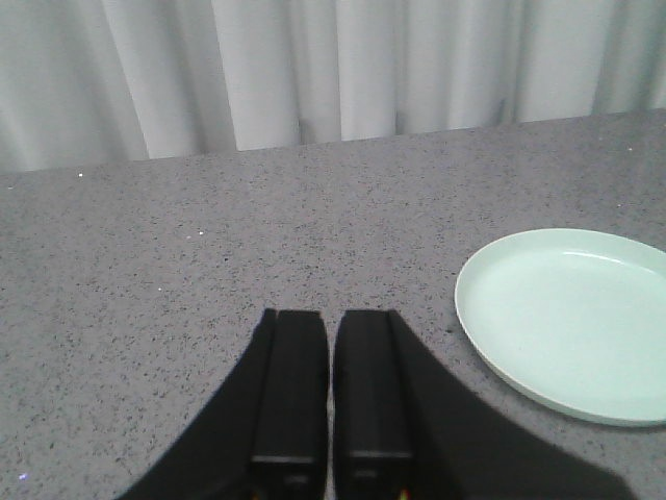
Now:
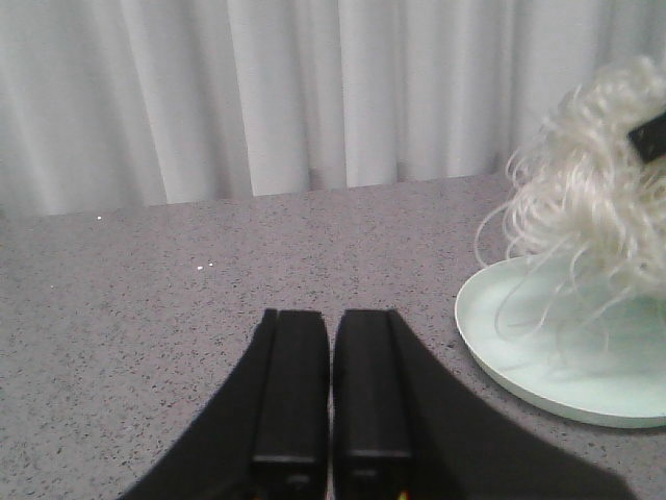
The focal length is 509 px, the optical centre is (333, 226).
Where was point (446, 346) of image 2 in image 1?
[445, 331]
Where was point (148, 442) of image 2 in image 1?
[142, 436]
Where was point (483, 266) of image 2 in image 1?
[484, 238]
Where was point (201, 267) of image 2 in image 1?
[190, 236]
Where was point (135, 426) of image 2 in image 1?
[128, 419]
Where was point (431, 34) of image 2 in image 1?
out of view
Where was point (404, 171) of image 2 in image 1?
[403, 121]
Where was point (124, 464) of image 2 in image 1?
[118, 460]
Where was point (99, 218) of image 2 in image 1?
[81, 175]
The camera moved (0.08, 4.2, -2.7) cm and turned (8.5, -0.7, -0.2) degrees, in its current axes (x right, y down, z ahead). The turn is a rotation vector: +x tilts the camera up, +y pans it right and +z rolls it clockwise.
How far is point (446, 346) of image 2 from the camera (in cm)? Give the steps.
Same point in image 1: (445, 331)
Lens distortion: small
Without the rotation = (445, 331) rotated by (-8.5, 0.7, 0.2) degrees = (456, 414)
Disparity in y = 414 − 346 = 68 px
Pixels from centre = 414 − 226 = 188 px
Depth = (focal length × move down − pixels from centre × move ahead) ÷ disparity = (509 × 4.2 − 188 × (-2.7)) ÷ 68 = (2137.8 − (-507.6)) ÷ 68 = 2645.4 ÷ 68 = 38.9 cm
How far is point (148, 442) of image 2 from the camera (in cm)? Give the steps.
Same point in image 1: (142, 436)
Lens distortion: small
Without the rotation = (142, 436) rotated by (-8.5, 0.7, 0.2) degrees = (134, 529)
Disparity in y = 529 − 442 = 87 px
Pixels from centre = 529 − 226 = 303 px
Depth = (focal length × move down − pixels from centre × move ahead) ÷ disparity = (509 × 4.2 − 303 × (-2.7)) ÷ 87 = (2137.8 − (-818.1)) ÷ 87 = 2955.9 ÷ 87 = 34.0 cm
